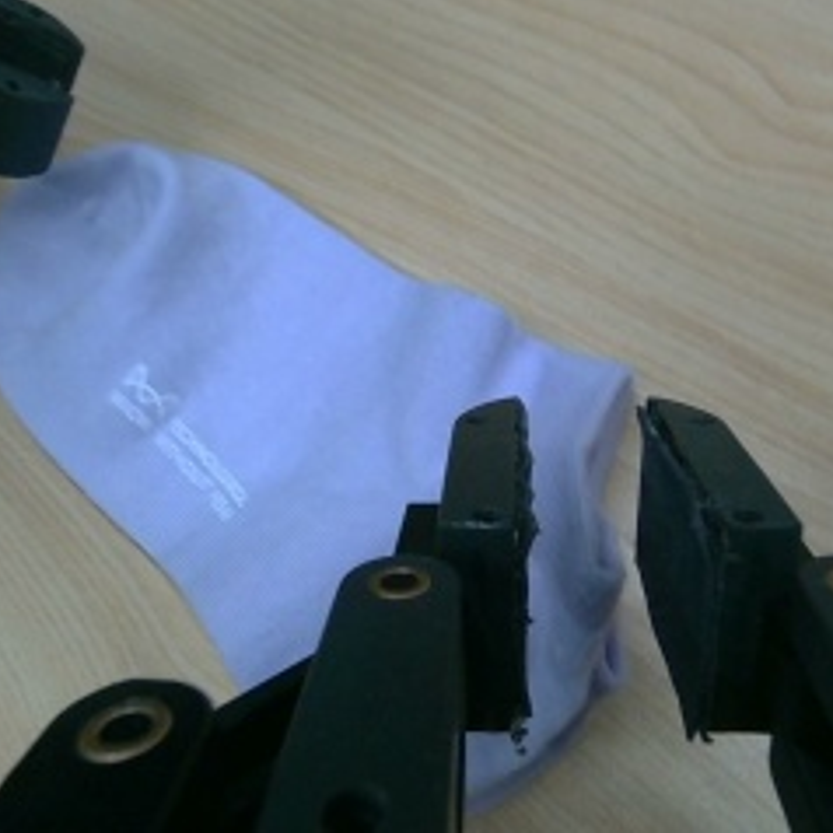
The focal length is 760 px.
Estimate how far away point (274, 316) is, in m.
0.180
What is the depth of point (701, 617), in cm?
7.9
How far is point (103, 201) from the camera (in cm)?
20.0
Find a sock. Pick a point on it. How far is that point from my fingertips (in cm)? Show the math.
Where the fingertips would meet: pixel (576, 456), depth: about 11.2 cm
Sock: pixel (229, 414), depth: about 17.0 cm
Ahead = object depth - fingertip depth = 17.0 - 11.2 = 5.8 cm
Right of the fingertips: about -7.3 cm
Down from the fingertips: about -0.6 cm
Total distance = sqrt(ahead^2 + right^2 + down^2) = sqrt(5.8^2 + (-7.3)^2 + (-0.6)^2) = 9.3 cm
